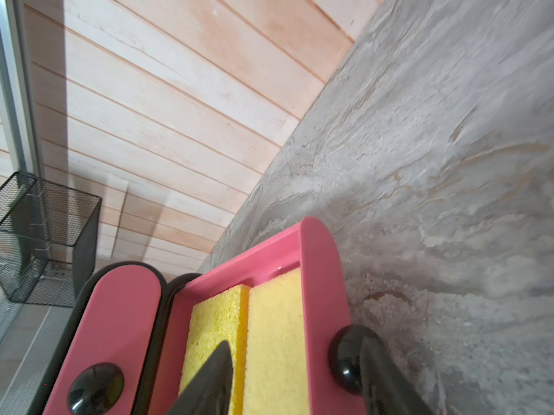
how far till the fingertips are even with the yellow sponge at 219,316
In centimeters, please. Just the number.

8.7

In a straight line, how far is the black knob at 98,384 from the fingertips (centimeters)? Just the number.

16.9

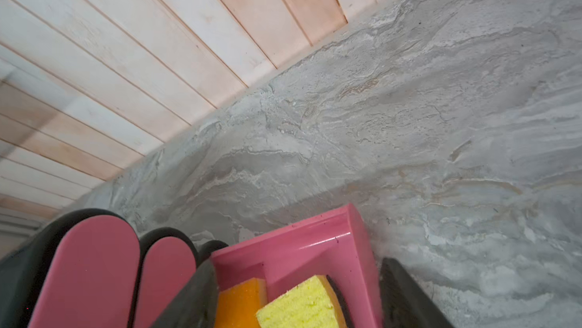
how far till the fingertips are even with the yellow sponge at 302,321
In centimeters, please. Just the number.

5.6

